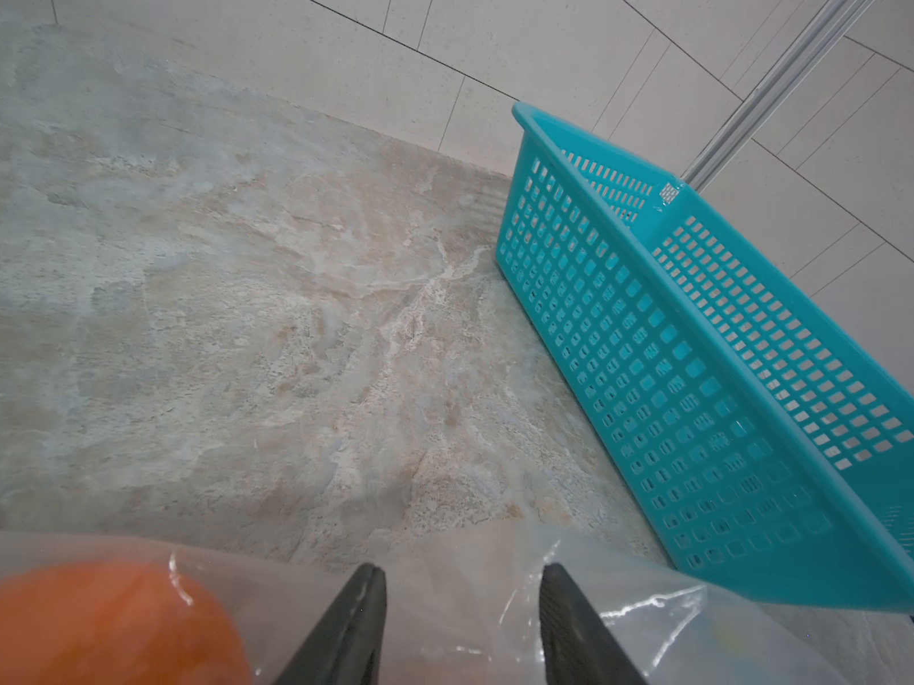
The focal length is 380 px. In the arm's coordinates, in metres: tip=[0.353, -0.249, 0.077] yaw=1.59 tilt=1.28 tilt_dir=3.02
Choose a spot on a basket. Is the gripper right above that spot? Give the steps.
Basket: at (812, 493)
Going straight down, the gripper lands at: (381, 636)
Offset right in the picture ≈ 0.133 m
Offset up in the picture ≈ 0.035 m
Picture right, in the arm's axes = (cos(yaw), sin(yaw)) = (cos(1.59), sin(1.59)) = (-0.019, 1.000)
Picture up, in the arm's axes = (-sin(yaw), cos(yaw)) = (-1.000, -0.019)
Move = offset right · picture right + offset up · picture up = 0.133 · (-0.019, 1.000) + 0.035 · (-1.000, -0.019) = (-0.038, 0.132) m
Goal = tip + move = (0.353, -0.249) + (-0.038, 0.132) = (0.315, -0.117) m
Length of the move = √((-0.038)² + 0.132²) = 0.137 m
Lined up (within 0.02 m)? 0.137 ≥ 0.02, so no
